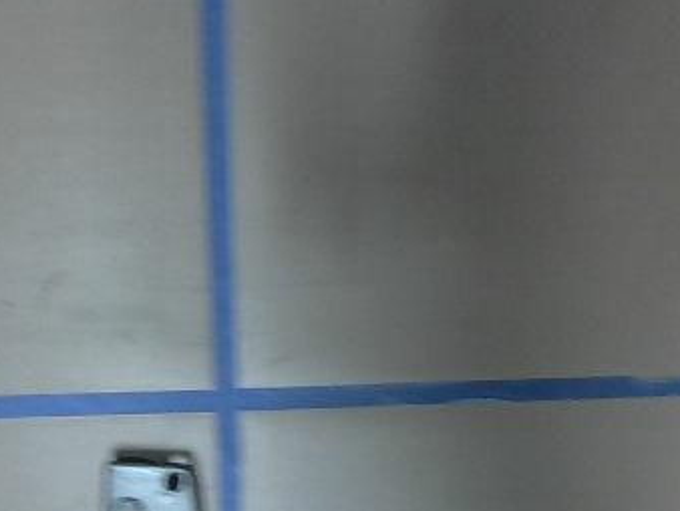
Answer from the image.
distance camera to pixel (x=228, y=93): 14.7 inches
depth to pixel (x=656, y=224): 15.4 inches
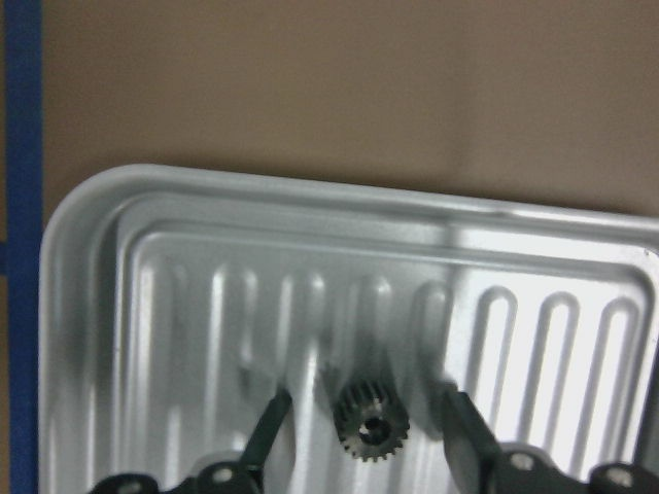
distance camera to pixel (x=569, y=126): 5.8 inches
depth to pixel (x=582, y=369): 6.3 inches
